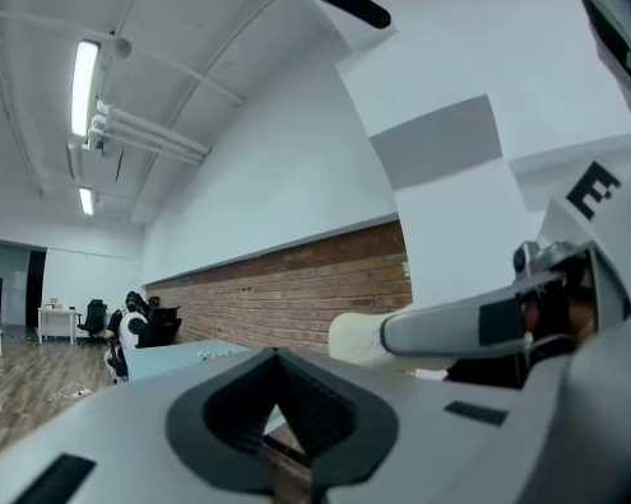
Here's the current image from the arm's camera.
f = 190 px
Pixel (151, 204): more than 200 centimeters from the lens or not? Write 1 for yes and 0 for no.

1

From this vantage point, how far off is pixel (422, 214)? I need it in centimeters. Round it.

64 centimeters.

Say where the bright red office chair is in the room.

The office chair is black, not bright red, and it stands in the background on the left beside a white desk.

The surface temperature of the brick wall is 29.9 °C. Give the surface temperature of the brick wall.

The surface temperature of the brick wall is 29.9 °C.

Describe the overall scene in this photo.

This is a tilted, wide-angle view of an indoor workspace with white walls, a band of brick and a wood-look floor. Grey and black gripper parts fill the foreground, while a desk and an office chair stand in the far background. Long bright lights and white pipes run along the ceiling.

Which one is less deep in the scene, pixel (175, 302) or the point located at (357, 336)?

Looks like the point located at (357, 336).

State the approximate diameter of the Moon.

The Moon is about 3,474 kilometres in diameter.

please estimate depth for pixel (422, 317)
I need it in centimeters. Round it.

It's about 9 centimeters away.

